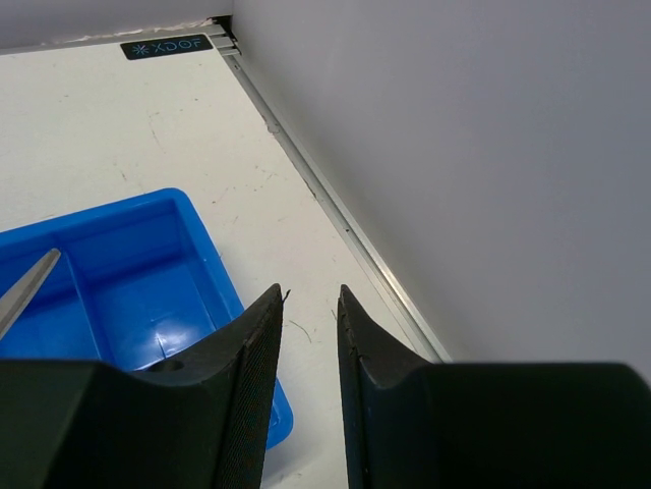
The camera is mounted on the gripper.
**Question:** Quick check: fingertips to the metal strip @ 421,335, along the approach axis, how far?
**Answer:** 0.105 m

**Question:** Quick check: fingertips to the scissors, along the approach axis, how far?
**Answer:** 0.038 m

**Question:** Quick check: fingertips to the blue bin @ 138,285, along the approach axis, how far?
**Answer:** 0.108 m

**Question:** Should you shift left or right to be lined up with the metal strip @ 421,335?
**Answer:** Right

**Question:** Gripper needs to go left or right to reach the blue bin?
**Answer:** Left

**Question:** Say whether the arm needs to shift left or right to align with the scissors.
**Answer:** Left

